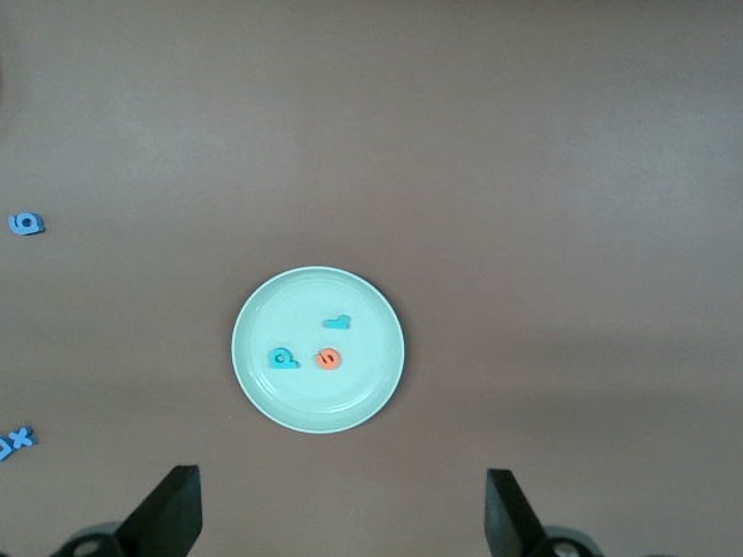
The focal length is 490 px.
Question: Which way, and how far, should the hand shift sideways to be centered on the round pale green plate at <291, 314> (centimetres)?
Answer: left by 8.8 centimetres

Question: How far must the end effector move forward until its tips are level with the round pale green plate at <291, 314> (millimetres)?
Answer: 409 millimetres

